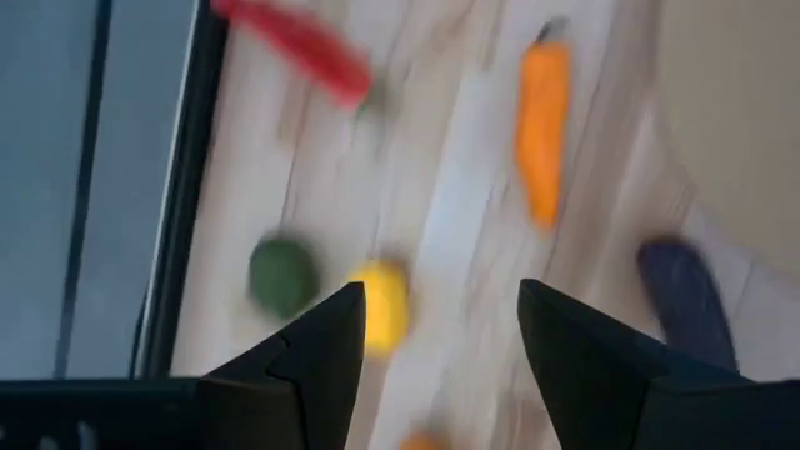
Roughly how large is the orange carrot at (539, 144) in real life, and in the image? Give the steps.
Physical span ≈ 12.0 cm
Edge pixels: (534, 221), (548, 42)
Span in the image = sqrt((548 - 534)^2 + (221 - 42)^2) = 180 px
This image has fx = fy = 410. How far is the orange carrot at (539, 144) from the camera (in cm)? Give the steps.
Distance from the camera = focal length * physical span / span in the image = 410 * 12.0 / 180 = 27.3 cm
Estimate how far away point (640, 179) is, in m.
0.277
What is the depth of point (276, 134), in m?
0.364
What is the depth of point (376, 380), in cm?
34.7
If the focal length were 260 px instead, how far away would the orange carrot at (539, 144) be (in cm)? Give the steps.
Distance from the camera = focal length * physical span / span in the image = 260 * 12.0 / 180 = 17.3 cm
